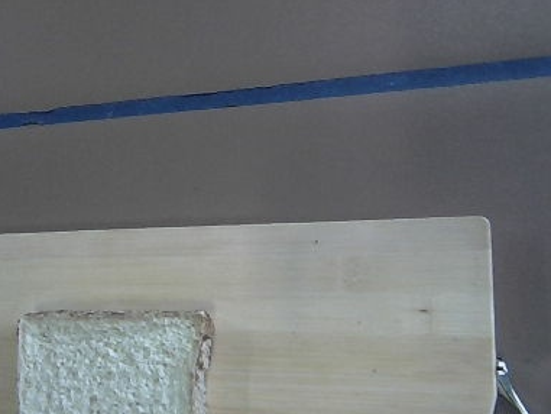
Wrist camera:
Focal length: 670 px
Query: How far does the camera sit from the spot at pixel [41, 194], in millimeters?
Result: Looks like 411 mm.
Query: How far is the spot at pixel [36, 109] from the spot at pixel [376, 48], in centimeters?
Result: Somewhere around 21.5 cm.
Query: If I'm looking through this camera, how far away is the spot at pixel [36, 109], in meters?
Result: Roughly 0.424 m from the viewpoint.
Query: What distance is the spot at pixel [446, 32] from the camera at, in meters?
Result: I'd say 0.354 m.
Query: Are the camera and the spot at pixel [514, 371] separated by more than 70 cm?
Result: no
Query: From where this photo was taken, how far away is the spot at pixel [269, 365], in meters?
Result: Roughly 0.335 m.
